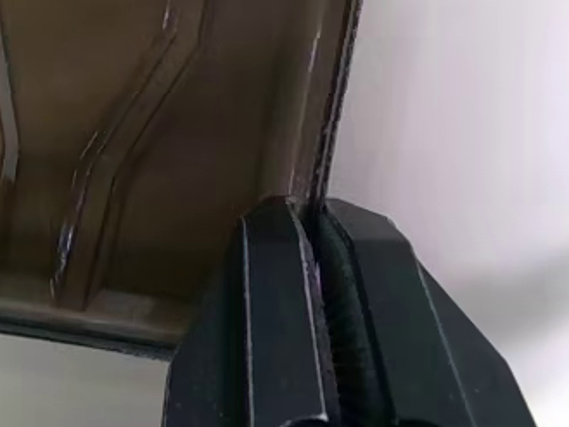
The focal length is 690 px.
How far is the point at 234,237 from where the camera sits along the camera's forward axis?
0.274 ft

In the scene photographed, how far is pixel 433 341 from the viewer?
0.068m

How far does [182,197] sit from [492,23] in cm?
6.3

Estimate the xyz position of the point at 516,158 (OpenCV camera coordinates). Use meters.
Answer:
(0.039, -0.009, 0.119)

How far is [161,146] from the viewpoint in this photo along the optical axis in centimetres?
10.1

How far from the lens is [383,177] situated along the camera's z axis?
0.373 feet

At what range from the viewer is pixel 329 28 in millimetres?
105

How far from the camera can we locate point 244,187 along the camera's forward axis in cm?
10.3

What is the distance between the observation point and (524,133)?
12.1 centimetres

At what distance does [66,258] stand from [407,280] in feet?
0.166

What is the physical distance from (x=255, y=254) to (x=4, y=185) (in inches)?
1.72

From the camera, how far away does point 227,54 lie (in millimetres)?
103

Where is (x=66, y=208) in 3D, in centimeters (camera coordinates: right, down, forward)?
(-3.2, -0.1, 9.8)

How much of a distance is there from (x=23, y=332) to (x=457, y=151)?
74 millimetres

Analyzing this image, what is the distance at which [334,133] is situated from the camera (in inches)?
4.16

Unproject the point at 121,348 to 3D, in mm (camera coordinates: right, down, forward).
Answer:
(-23, 19, 97)

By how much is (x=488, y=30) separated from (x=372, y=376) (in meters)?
0.078

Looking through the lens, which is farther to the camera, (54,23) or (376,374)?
(54,23)

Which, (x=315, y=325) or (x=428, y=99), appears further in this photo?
(x=428, y=99)
